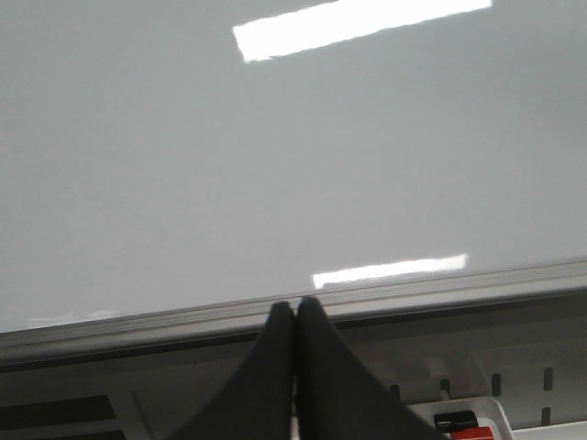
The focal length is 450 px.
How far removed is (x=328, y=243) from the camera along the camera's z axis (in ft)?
0.96

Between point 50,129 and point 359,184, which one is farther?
point 50,129

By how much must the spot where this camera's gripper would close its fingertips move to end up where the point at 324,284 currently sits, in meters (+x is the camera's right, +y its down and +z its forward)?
(0.017, 0.016, 0.174)

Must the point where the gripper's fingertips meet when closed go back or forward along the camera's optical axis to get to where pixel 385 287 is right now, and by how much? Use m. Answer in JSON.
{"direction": "forward", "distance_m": 0.168}

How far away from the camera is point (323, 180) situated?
299mm

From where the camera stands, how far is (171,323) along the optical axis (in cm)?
29.9

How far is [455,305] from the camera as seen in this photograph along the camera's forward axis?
278 mm

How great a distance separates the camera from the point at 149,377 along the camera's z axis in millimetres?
340

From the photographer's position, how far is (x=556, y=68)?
0.946 feet

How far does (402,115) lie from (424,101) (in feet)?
0.05

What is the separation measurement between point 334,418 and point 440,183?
0.804ft

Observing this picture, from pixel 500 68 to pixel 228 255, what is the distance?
215mm

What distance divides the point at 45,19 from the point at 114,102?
0.08 meters

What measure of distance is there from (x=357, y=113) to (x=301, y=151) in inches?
1.78

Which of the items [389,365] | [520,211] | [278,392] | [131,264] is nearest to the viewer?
[278,392]

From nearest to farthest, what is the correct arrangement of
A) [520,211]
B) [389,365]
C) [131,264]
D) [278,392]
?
[278,392] → [520,211] → [131,264] → [389,365]

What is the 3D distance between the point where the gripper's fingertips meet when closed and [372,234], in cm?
18.1

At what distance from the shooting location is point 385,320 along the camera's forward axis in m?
0.29

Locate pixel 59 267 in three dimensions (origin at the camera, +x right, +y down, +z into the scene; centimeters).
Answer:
(-16.6, 4.0, 31.6)

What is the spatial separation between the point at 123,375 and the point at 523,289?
0.28 m

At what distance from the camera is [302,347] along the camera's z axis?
0.09m

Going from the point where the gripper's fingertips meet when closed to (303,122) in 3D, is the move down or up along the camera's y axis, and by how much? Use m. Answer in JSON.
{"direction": "up", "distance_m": 0.091}

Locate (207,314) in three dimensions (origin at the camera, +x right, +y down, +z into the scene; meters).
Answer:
(-0.059, 0.069, 0.297)

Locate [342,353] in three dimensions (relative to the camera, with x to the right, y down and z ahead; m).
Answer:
(0.009, 0.027, 0.086)

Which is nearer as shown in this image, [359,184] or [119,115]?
[359,184]

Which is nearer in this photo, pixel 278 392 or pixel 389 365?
pixel 278 392

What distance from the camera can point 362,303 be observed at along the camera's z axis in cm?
28.4
